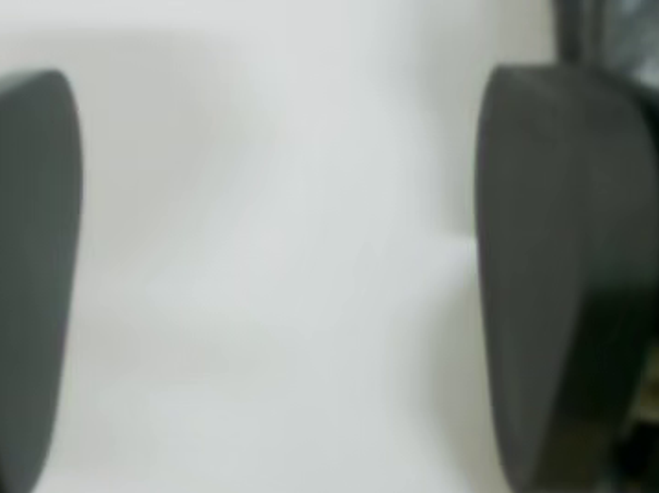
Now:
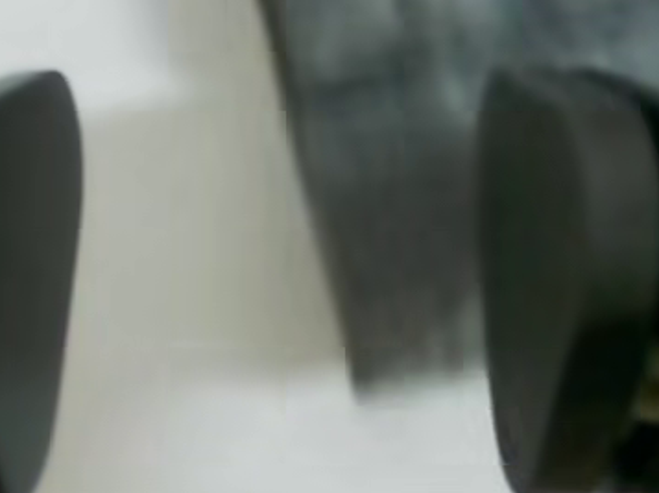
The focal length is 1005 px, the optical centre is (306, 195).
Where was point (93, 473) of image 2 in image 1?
out of view
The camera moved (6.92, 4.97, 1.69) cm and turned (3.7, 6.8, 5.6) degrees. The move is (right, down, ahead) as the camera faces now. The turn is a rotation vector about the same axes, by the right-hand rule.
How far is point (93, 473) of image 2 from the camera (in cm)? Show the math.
Match in image 1: out of view, so can't triangulate
Estimated depth: about 15.7 cm
